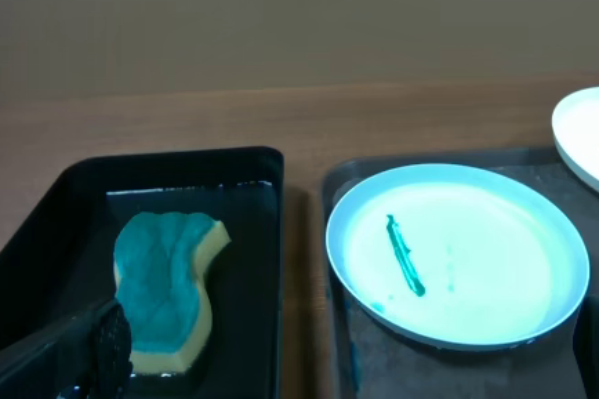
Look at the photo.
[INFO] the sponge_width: 2 in
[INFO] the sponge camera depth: 11 in
